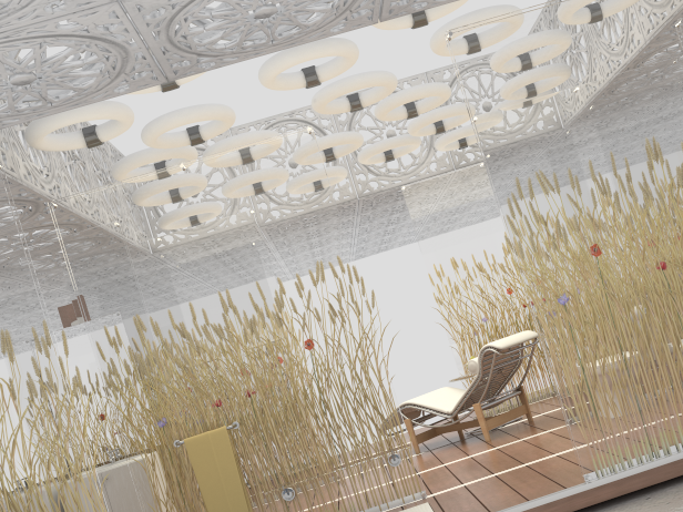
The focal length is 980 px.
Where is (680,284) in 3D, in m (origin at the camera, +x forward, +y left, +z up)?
(5.33, -1.87, -0.15)

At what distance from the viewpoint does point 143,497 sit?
21.1 feet

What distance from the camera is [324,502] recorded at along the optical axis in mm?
6429

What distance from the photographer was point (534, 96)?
214 inches

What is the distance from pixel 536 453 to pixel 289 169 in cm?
262

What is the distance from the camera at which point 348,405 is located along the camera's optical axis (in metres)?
6.49

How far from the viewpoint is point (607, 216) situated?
536cm

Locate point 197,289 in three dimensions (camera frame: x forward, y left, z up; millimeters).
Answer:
(6574, 942, -227)

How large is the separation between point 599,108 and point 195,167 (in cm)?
270

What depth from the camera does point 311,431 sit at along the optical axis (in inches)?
255

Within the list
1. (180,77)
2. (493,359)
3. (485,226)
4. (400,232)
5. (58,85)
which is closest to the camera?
(58,85)

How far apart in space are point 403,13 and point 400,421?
8.58ft

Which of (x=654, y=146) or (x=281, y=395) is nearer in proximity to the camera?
(x=654, y=146)

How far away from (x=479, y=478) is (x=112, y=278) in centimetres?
278

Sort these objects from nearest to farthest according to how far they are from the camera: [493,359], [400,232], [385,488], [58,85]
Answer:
[58,85], [385,488], [493,359], [400,232]

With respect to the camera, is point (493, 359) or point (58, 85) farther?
point (493, 359)

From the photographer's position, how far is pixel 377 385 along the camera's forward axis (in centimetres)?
651

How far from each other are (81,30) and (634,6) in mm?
2969

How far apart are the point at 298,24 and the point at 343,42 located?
1.43 m

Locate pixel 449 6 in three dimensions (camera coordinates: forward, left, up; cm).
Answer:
(642, -70, 161)

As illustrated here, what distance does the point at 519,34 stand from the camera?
17.9ft

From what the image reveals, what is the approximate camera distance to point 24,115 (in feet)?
17.9

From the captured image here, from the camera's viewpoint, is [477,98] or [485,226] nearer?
[477,98]
